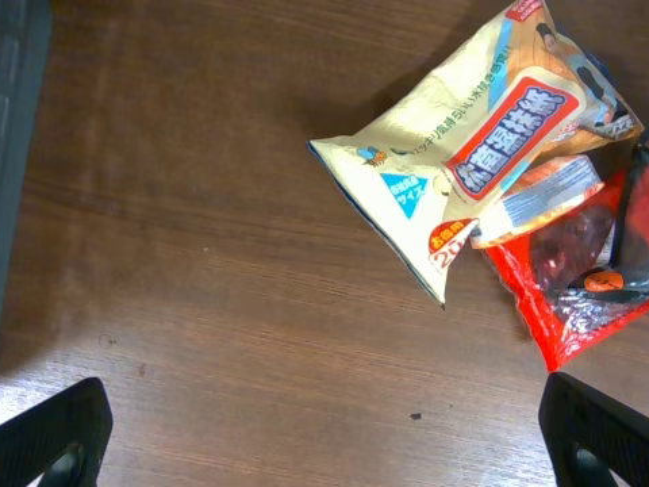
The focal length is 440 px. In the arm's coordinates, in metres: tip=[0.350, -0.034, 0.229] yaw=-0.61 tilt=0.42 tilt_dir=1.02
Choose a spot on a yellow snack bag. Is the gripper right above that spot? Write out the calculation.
Yellow snack bag: at (518, 102)
Spot straight below the gripper: (335, 279)
Gap right in the image ~ 0.116 m
Gap up in the image ~ 0.122 m
Image right, in the arm's axes = (cos(yaw), sin(yaw)) = (cos(-0.61), sin(-0.61)) = (0.820, -0.573)
Image up, in the arm's axes = (-sin(yaw), cos(yaw)) = (0.573, 0.820)
Move = gap right * image right + gap up * image up = 0.116 * (0.820, -0.573) + 0.122 * (0.573, 0.820) = (0.165, 0.034) m
Target = tip + move = (0.350, -0.034) + (0.165, 0.034) = (0.515, 0.000) m
Distance to move = sqrt(0.165**2 + 0.034**2) = 0.168 m
Lined up (within 0.02 m)? 0.168 >= 0.02, so no
